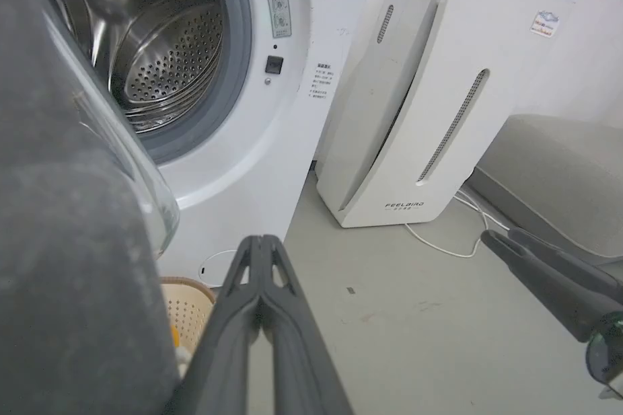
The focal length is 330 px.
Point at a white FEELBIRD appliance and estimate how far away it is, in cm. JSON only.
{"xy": [461, 42], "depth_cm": 64.9}
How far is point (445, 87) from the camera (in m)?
0.71
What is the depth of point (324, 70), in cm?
43.9
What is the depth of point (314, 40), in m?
0.41
